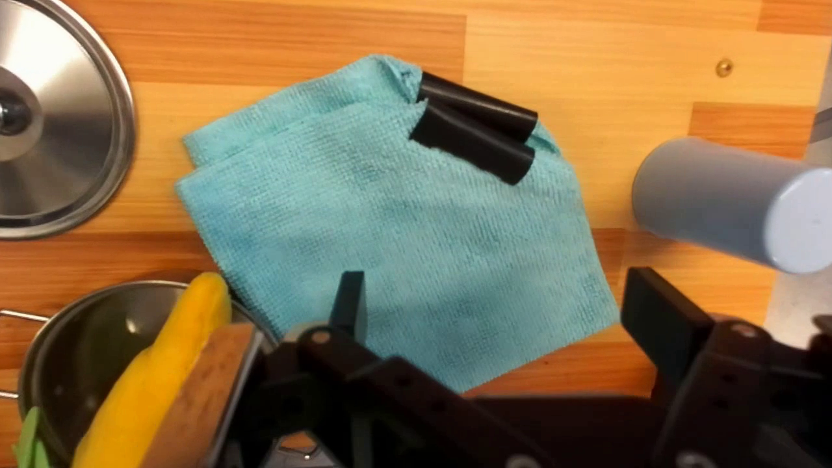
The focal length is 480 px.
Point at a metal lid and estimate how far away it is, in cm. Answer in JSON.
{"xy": [67, 122], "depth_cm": 19.5}
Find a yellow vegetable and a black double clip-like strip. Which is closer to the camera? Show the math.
Yellow vegetable: pixel (180, 340), depth ~ 17.2 cm
Black double clip-like strip: pixel (475, 125), depth ~ 20.6 cm
Compare the depths: 17.2 < 20.6
Closer: yellow vegetable
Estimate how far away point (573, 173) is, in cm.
22.6
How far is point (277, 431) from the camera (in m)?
0.113
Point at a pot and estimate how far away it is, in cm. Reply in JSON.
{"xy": [88, 342], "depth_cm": 20.6}
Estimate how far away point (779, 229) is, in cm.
17.1
